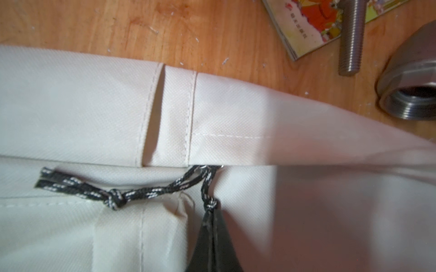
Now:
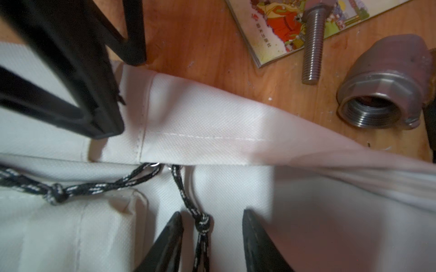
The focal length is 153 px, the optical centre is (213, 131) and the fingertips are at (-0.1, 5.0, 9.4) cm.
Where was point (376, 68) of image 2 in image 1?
[429, 55]
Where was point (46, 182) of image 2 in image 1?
[105, 188]
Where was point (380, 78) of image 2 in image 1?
[432, 67]
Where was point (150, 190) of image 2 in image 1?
[195, 192]
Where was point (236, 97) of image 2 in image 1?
[283, 95]
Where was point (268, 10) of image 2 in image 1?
out of view
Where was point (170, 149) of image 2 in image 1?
[221, 150]
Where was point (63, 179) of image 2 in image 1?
[119, 185]
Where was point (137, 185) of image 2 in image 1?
[189, 188]
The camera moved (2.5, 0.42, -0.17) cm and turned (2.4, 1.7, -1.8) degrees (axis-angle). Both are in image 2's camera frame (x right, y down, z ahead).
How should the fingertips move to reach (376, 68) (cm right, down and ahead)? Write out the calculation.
In image 1: (429, 55)
Lens distortion: small
Corrected for the turn = (429, 55) rotated by (-2.4, -1.7, 1.8) degrees = (414, 72)
Disparity in x = 414 - 376 = 38 px
Pixels from centre = 414 - 213 = 201 px
Depth = (focal length * move right - pixels from centre * move ahead) / disparity = (153 * 2.5 - 201 * (-0.17)) / 38 = (382.5 - (-34.17)) / 38 = 416.67 / 38 = 11.0 cm
Right of the camera: about 11.8 cm
Down from the camera: about -4.2 cm
From the fingertips = (right, down, depth) - fingertips = (11.8, -4.2, 11.0) - (-0.1, 5.0, 9.4) = (11.9, -9.2, 1.6) cm
Would the fingertips close on that exact spot? no
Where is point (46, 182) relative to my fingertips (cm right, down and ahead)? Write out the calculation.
In image 1: (105, 188)
Lens distortion: small
Corrected for the turn = (105, 188) rotated by (-2.4, -1.7, 1.8) degrees = (94, 193)
Disparity in x = 94 - 46 = 48 px
Pixels from centre = 94 - 213 = -119 px
Depth = (focal length * move right - pixels from centre * move ahead) / disparity = (153 * 2.5 - (-119) * (-0.17)) / 48 = (382.5 - 20.23) / 48 = 362.27 / 48 = 7.5 cm
Right of the camera = (x - centre x) * depth / focal length = (46 - 213) * 7.5 / 153 = -8.2 cm
Down from the camera = (y - centre y) * depth / focal length = (182 - 131) * 7.5 / 153 = 2.5 cm
From the fingertips = (right, down, depth) - fingertips = (-8.2, 2.5, 7.5) - (-0.1, 5.0, 9.4) = (-8.1, -2.5, -1.9) cm
Would the fingertips close on that exact spot? no
